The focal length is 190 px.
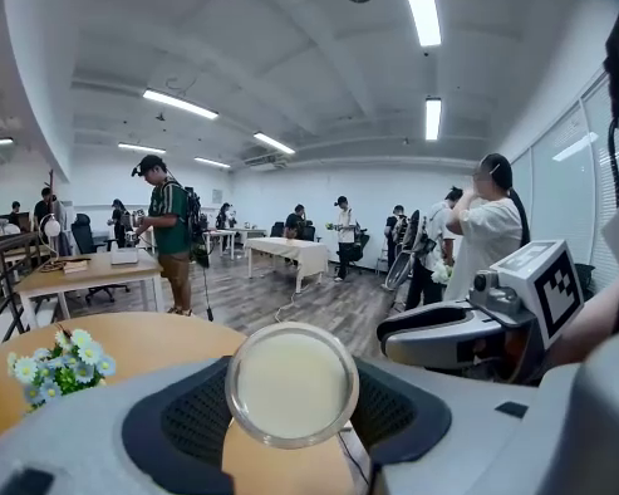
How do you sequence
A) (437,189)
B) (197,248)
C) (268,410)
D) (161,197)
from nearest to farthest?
1. (268,410)
2. (161,197)
3. (197,248)
4. (437,189)

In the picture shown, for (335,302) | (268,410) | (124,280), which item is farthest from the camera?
(335,302)

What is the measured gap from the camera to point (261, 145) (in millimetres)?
5328

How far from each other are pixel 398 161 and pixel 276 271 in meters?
3.910

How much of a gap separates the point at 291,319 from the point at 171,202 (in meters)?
1.724

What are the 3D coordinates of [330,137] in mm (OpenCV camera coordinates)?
(610, -2954, 4806)

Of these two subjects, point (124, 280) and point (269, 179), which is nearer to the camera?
point (124, 280)

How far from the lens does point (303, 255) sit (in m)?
2.809

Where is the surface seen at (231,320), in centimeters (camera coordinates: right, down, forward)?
(-85.6, 81.1, 189.1)

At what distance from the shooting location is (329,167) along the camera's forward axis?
5.354m

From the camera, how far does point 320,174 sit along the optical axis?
5478 millimetres

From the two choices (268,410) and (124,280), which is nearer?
(268,410)

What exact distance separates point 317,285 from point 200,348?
3.024 m

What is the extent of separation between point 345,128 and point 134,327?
557.1cm

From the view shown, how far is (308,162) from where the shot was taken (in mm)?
5202

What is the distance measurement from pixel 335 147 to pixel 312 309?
4.316 meters

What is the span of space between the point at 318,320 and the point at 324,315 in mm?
177

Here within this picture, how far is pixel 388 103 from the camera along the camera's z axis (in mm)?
3328

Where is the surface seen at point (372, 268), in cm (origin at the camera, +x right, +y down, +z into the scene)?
(161.3, 51.4, 477.6)

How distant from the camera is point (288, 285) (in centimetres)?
326.8

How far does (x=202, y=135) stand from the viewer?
4.432m

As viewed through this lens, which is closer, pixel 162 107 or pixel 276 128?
pixel 162 107

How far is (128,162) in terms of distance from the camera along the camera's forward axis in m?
3.694
